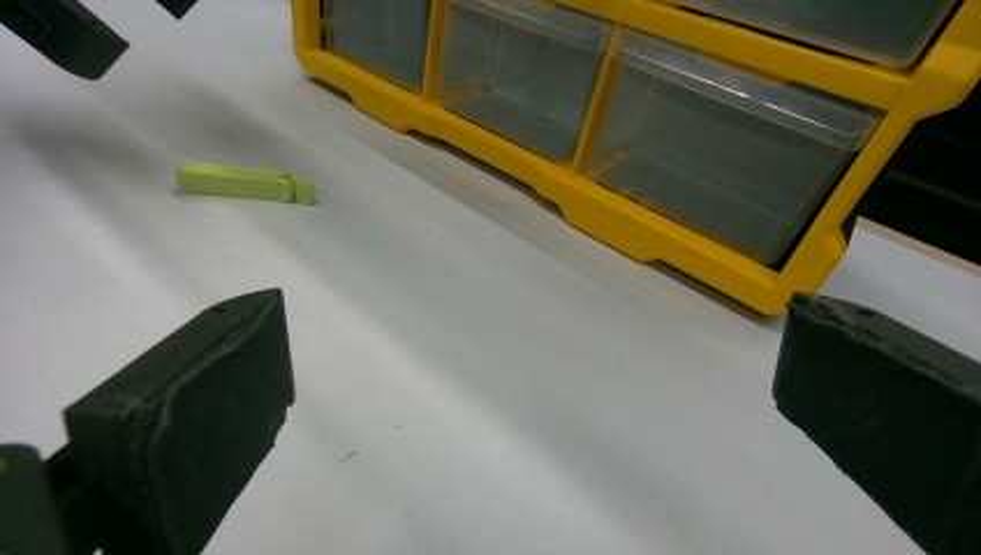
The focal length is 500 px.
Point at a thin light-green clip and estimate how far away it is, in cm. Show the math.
Location: (214, 179)
Endpoints: (176, 176), (314, 189)
Span in the image = sqrt((314 - 176)**2 + (189 - 176)**2) = 139 px
Actual span ~ 6.6 cm
Depth = focal length * actual span / span in the image = 500 * 6.6 / 139 = 23.7 cm
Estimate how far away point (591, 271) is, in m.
0.263
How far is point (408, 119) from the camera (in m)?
0.344
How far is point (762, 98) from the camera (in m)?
0.212
